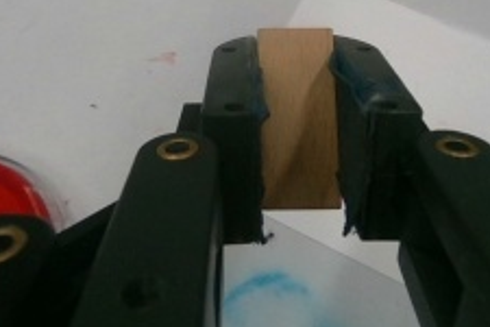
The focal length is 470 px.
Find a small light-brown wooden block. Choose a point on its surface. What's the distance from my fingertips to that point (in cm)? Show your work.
Where the fingertips would meet: pixel (289, 88), depth ≈ 10.8 cm
Small light-brown wooden block: pixel (295, 49), depth ≈ 9.5 cm
Ahead = object depth − fingertip depth = 9.5 − 10.8 = -1.3 cm
Right of the fingertips ≈ 0.1 cm
Down from the fingertips ≈ -0.7 cm
Distance = √(ahead² + right² + down²) = √((-1.3)² + 0.1² + (-0.7)²) = 1.5 cm
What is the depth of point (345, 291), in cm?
16.3
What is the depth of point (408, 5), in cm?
20.6
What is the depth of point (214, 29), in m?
0.206
